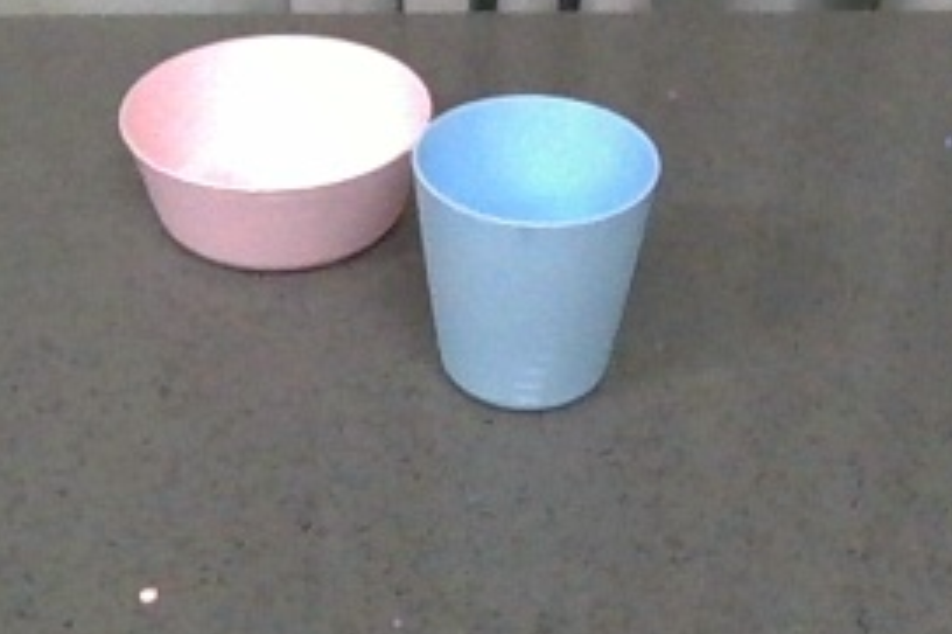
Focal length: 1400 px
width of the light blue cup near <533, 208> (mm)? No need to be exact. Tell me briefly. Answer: 64 mm or so.
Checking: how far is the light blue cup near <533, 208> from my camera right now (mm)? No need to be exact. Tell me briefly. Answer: Estimated at 478 mm.
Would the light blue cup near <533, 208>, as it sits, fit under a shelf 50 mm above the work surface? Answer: No.
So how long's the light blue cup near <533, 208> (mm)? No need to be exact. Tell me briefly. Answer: Roughly 103 mm at its longest.
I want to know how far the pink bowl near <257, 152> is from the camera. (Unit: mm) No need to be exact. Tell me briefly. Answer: The depth is 591 mm.
